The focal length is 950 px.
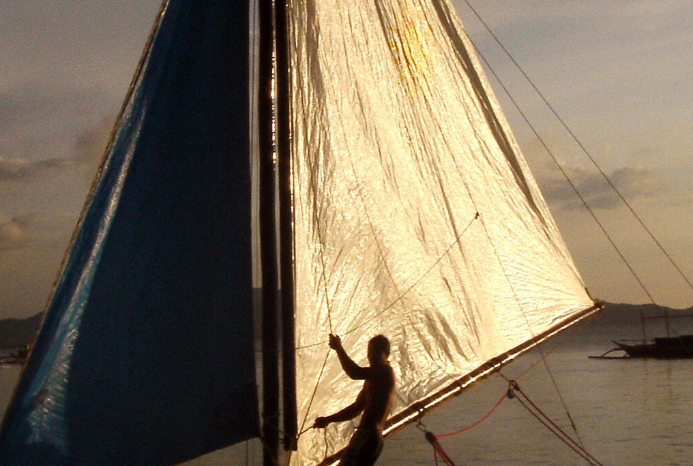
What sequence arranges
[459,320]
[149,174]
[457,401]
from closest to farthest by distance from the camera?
[149,174] < [459,320] < [457,401]

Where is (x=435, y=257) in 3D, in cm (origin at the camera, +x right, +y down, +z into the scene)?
(90, 24, 966)

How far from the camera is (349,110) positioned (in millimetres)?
9138

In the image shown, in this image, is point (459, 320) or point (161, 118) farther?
point (459, 320)

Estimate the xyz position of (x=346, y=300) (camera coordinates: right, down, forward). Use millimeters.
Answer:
(-6, 625, 8771)

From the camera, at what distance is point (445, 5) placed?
10.9 meters

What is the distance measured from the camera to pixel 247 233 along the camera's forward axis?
836cm

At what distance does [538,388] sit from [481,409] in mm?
21983

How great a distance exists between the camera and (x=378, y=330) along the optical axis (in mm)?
9004

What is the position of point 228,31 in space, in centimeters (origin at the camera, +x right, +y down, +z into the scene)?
(-109, -185, 862)

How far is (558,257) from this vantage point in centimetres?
1117

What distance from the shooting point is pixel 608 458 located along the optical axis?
87.4 ft

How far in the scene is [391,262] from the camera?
922 cm

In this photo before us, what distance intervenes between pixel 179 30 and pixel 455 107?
11.4 ft

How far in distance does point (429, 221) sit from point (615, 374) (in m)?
65.2

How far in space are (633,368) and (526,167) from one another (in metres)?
71.5

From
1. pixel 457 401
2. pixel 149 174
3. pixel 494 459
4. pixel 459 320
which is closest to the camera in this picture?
pixel 149 174

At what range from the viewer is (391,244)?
926 cm

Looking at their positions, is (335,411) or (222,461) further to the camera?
(222,461)

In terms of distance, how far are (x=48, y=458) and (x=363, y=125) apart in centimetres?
426

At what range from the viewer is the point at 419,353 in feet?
30.3

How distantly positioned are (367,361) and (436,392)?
33.5 inches

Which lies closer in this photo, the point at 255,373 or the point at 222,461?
the point at 255,373
